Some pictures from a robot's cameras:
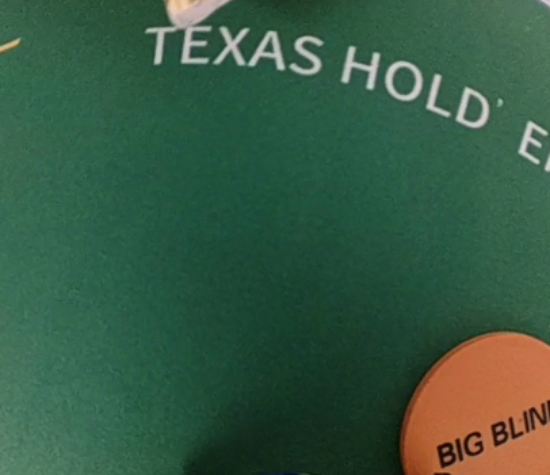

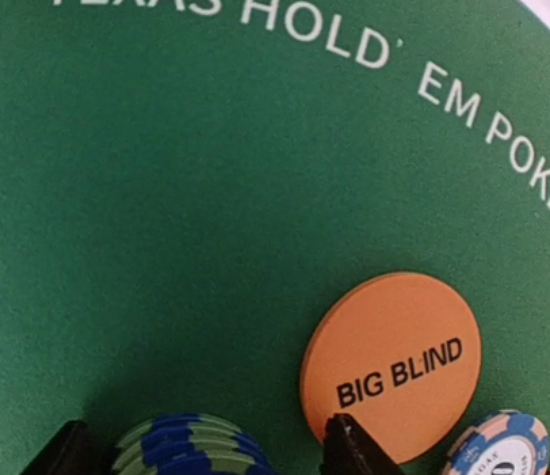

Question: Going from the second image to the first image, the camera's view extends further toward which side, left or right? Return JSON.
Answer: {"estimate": "left"}

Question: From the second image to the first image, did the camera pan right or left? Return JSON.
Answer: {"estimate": "left"}

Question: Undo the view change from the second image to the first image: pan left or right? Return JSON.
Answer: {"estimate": "right"}

